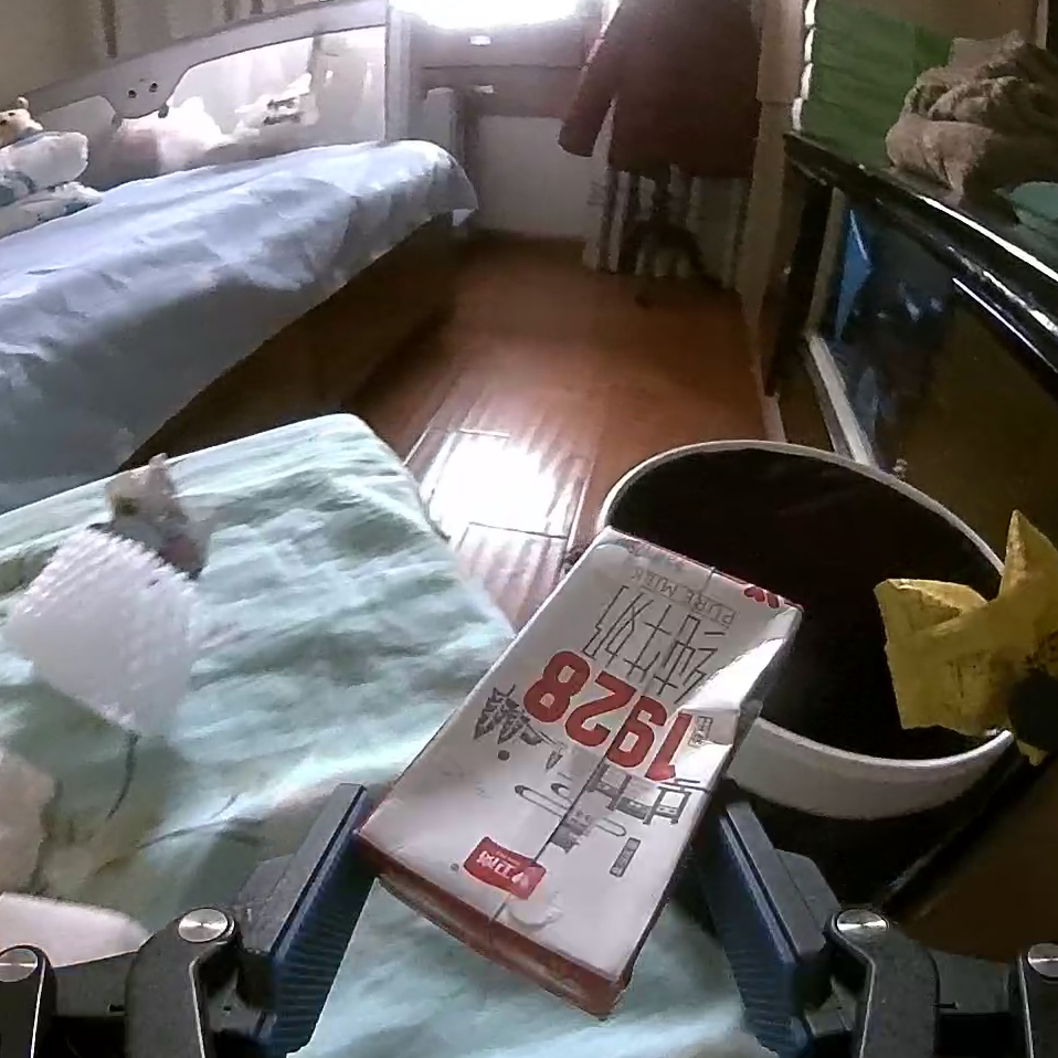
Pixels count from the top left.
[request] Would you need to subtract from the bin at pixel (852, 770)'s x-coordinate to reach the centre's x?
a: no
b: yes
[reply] b: yes
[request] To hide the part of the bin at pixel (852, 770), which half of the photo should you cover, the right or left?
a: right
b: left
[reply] a: right
